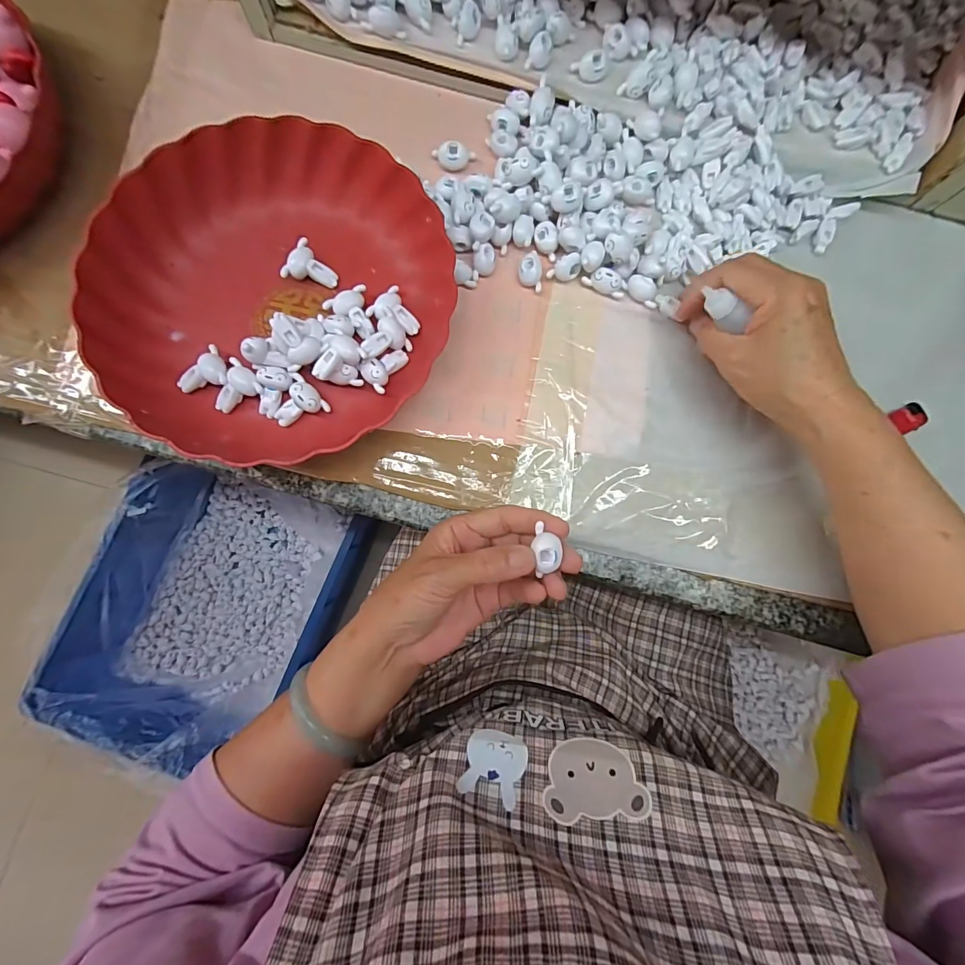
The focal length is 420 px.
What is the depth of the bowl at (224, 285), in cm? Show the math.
Endpoints: (73, 295), (458, 295)
Real size ≈ 28.1 cm
Size in the image = 458 − 73 = 385 px
Depth = focal length × real size / size in the image = 420 × 28.1 / 385 = 30.7 cm
